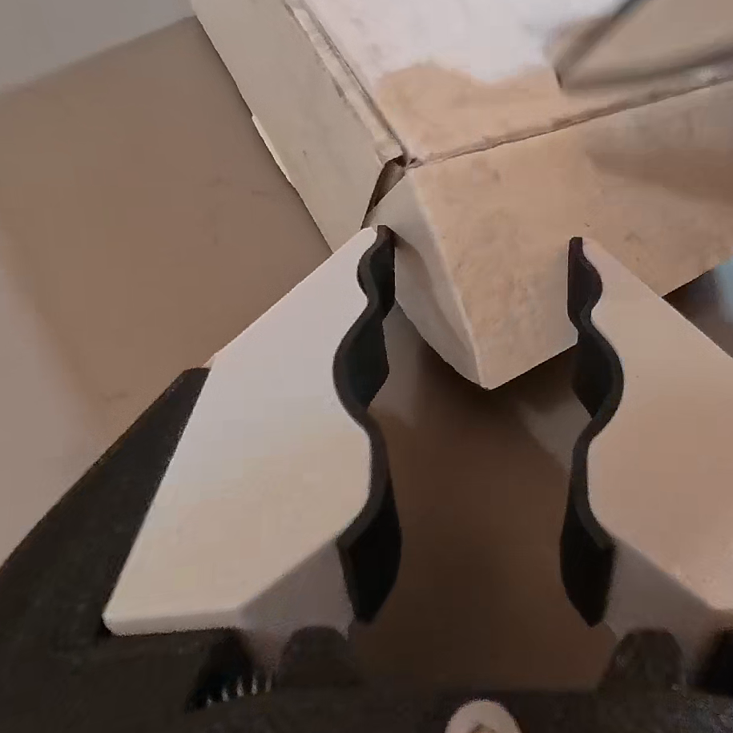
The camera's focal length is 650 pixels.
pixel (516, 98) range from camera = 14.7 cm
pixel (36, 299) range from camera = 16.8 cm
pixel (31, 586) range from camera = 7.6 cm
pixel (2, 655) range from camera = 7.0 cm
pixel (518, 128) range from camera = 14.3 cm
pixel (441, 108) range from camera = 14.2 cm
